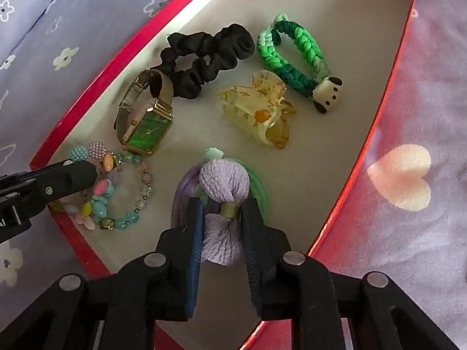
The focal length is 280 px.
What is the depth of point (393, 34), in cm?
16.1
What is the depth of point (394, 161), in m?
0.122
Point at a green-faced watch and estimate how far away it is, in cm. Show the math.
Pixel: (141, 132)
Endpoints: (123, 147), (168, 78)
Size in pixels = √((168 − 123)² + (147 − 78)²) = 82 px
True size ≈ 5.6 cm
Distance = focal length × true size ÷ size in pixels = 280 × 5.6 ÷ 82 = 19.1 cm
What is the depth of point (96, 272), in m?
0.127
